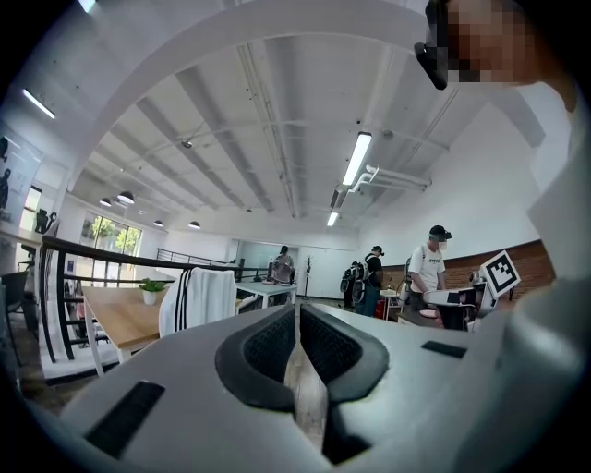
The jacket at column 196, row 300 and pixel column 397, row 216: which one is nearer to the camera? The jacket at column 196, row 300
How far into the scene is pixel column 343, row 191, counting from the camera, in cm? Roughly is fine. Roughly 279 centimeters
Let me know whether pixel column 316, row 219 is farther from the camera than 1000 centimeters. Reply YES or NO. NO
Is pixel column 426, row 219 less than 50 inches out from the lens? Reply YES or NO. NO
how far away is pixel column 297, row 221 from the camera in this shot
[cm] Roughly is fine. Roughly 616 centimeters
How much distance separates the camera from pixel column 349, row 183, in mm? Roughly 2559 millimeters
